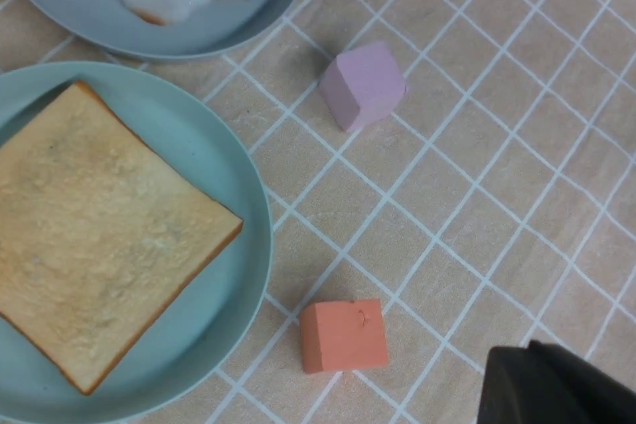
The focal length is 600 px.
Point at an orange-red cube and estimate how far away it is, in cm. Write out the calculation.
Pixel: (343, 336)
Edge pixels: (300, 339), (385, 332)
Apparent size = √((385 − 300)² + (339 − 332)²) = 85 px
Real size ≈ 4.5 cm
Depth = focal length × real size / apparent size = 600 × 4.5 / 85 = 31.8 cm
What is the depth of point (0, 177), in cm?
29.7
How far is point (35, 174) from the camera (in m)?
0.302
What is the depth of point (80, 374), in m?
0.282
